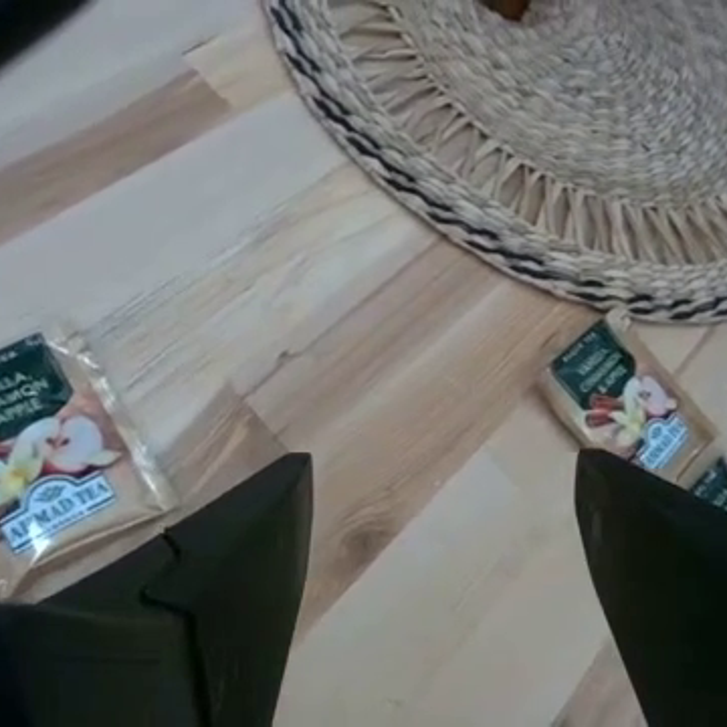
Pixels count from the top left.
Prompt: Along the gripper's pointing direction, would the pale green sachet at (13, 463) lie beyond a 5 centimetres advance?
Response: yep

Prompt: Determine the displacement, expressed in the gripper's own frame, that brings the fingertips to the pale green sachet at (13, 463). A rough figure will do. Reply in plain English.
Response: In the end effector's own frame, reaching the pale green sachet at (13, 463) takes a move of 0.13 metres to the left, 0.04 metres down and 0.09 metres forward.

